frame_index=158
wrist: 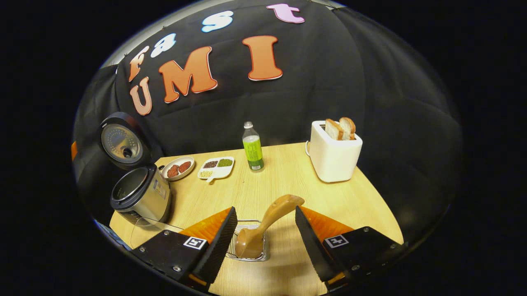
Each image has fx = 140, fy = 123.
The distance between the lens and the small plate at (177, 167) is 23 inches.
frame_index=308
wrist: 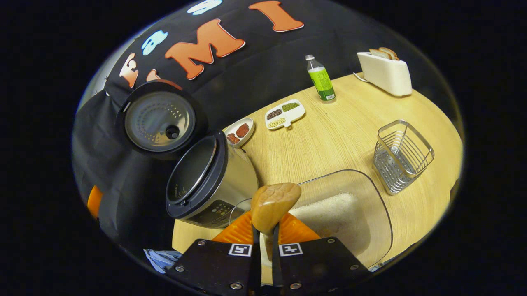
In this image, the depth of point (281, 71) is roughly 21 inches.
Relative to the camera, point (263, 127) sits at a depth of 21 inches.
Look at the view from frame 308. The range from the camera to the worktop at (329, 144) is 12 inches.
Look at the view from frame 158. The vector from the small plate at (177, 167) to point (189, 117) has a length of 13 inches.
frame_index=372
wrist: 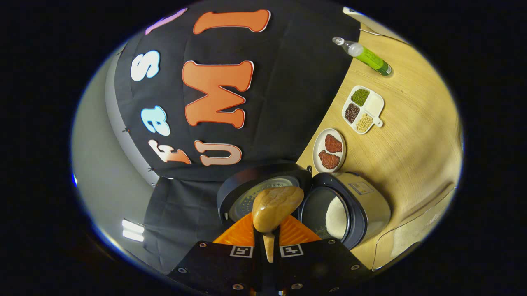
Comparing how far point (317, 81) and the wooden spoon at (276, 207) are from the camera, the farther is point (317, 81).
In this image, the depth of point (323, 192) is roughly 12 inches.
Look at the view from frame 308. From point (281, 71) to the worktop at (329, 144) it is 19 inches.
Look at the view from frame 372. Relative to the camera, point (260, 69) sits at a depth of 17 inches.
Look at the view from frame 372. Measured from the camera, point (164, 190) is 32 inches away.
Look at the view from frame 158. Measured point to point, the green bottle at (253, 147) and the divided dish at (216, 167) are 9 inches apart.
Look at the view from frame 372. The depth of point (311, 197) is 13 inches.
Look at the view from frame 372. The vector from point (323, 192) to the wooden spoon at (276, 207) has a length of 11 inches.
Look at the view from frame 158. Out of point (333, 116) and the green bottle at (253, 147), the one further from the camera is point (333, 116).
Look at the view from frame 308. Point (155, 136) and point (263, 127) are 16 inches apart.
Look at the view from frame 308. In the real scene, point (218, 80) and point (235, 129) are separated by 12 inches, point to point.
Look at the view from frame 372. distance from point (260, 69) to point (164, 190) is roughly 46 inches
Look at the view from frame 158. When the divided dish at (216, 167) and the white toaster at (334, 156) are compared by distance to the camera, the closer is the white toaster.
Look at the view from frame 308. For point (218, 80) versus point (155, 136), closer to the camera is point (155, 136).
